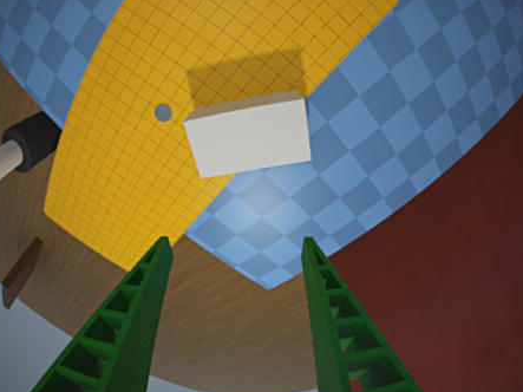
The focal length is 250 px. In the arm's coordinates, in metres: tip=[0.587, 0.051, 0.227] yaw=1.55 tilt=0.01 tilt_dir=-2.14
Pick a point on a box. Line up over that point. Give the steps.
Box: at (249, 134)
Where the gripper would land: (246, 138)
Gap right in the image ≈ 0.004 m
Gap up in the image ≈ 0.005 m
Image right, in the arm's axes = (cos(yaw), sin(yaw)) = (cos(1.55), sin(1.55)) = (0.021, 1.000)
Image up, in the arm's axes = (-sin(yaw), cos(yaw)) = (-1.000, 0.021)
Move = gap right × image right + gap up × image up = 0.004 × (0.021, 1.000) + 0.005 × (-1.000, 0.021) = (-0.005, 0.004) m
Goal = tip + move = (0.587, 0.051) + (-0.005, 0.004) = (0.582, 0.055) m
Length of the move = √((-0.005)² + 0.004²) = 0.006 m
Lined up already (within 0.02 m)? 0.006 < 0.02, so yes
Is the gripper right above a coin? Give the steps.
Coin: at (163, 112)
Where the gripper would land: (246, 138)
Gap right in the image ≈ -0.107 m
Gap up in the image ≈ 0.019 m
Image right, in the arm's axes = (cos(yaw), sin(yaw)) = (cos(1.55), sin(1.55)) = (0.021, 1.000)
Image up, in the arm's axes = (-sin(yaw), cos(yaw)) = (-1.000, 0.021)
Move = gap right × image right + gap up × image up = -0.107 × (0.021, 1.000) + 0.019 × (-1.000, 0.021) = (-0.021, -0.107) m
Goal = tip + move = (0.587, 0.051) + (-0.021, -0.107) = (0.566, -0.056) m
Length of the move = √((-0.021)² + (-0.107)²) = 0.109 m
Lined up (within 0.02 m)? 0.109 ≥ 0.02, so no
